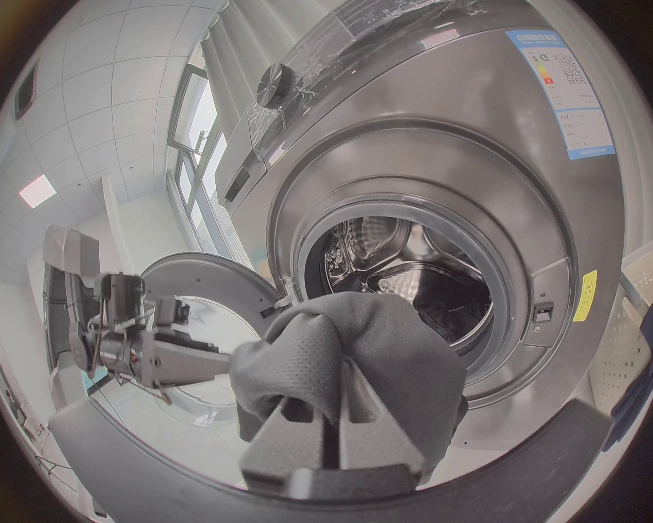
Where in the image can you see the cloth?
[381,348]

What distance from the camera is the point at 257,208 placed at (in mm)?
284

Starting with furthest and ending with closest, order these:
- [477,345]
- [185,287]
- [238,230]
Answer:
[238,230] > [185,287] > [477,345]

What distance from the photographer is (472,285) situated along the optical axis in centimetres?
38.4

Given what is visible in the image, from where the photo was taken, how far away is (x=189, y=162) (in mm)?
2022

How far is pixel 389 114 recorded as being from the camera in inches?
4.61

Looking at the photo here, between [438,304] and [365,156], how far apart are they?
0.397 metres

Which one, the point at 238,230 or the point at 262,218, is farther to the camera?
the point at 238,230

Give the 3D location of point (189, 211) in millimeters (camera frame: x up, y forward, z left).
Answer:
(912, 2707, 2540)

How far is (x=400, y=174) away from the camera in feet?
0.477

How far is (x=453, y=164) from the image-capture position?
0.111m

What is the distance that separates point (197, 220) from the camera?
2632 millimetres

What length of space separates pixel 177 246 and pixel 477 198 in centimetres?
391.8

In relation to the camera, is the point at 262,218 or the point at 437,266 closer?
the point at 262,218

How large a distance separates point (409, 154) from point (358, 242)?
17.12 inches

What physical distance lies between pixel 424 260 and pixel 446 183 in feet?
1.180

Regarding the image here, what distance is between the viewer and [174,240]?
2.678 m

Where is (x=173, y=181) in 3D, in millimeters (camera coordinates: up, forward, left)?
(1493, 2498, 2891)
